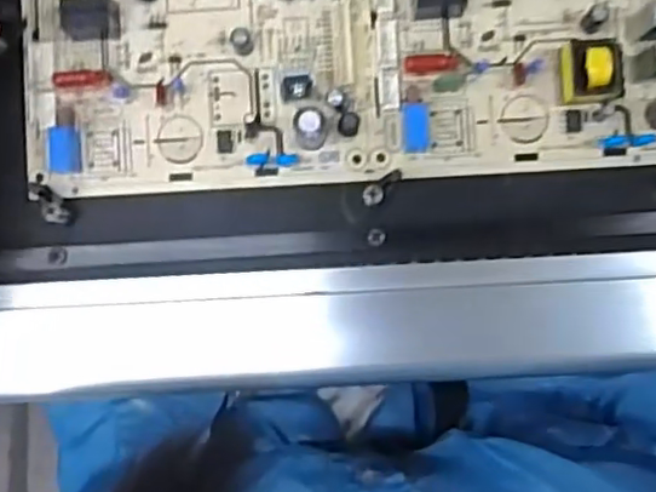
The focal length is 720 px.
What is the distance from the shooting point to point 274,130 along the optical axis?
30.6cm

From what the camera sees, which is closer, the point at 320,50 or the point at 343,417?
the point at 320,50

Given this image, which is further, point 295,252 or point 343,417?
point 343,417

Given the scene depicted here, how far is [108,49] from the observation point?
0.31 metres

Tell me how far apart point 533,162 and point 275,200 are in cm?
10.9

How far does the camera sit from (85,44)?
0.31 m

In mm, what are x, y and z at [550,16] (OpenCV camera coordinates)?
(93, -97, 306)

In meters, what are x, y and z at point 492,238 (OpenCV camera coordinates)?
(0.068, -0.004, 0.305)

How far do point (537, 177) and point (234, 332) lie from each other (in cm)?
35.0

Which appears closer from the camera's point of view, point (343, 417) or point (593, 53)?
point (593, 53)

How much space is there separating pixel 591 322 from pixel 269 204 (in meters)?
0.37

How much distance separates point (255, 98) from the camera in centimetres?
30.6

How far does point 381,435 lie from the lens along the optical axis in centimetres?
42.2

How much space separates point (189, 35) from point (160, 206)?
74 mm

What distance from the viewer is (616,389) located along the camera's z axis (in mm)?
474

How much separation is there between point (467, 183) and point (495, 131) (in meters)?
0.03

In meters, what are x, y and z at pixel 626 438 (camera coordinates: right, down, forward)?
(0.185, 0.119, 0.455)

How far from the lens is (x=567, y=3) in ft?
1.01

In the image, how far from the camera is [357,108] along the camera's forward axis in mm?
305

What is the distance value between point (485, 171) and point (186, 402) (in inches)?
11.54

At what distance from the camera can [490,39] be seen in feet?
1.00
